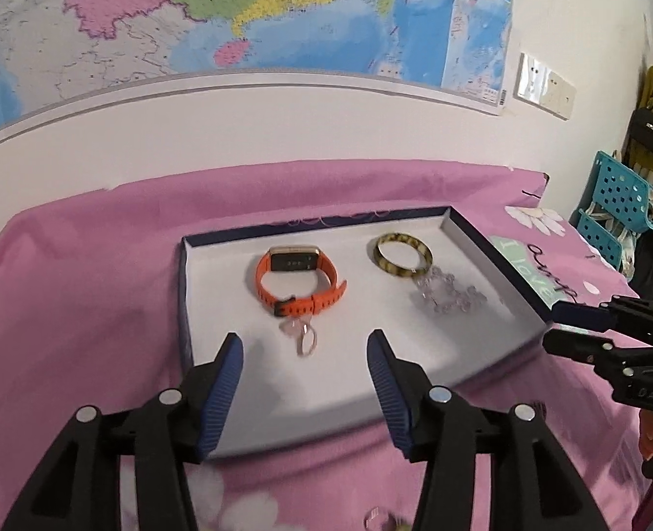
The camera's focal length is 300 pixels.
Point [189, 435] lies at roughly 6 cm from the camera.
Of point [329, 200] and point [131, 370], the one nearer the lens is point [131, 370].
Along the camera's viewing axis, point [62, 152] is 22 cm out.
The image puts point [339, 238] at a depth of 30 cm.
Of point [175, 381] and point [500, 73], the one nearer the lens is point [175, 381].
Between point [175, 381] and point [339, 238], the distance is 20 cm.
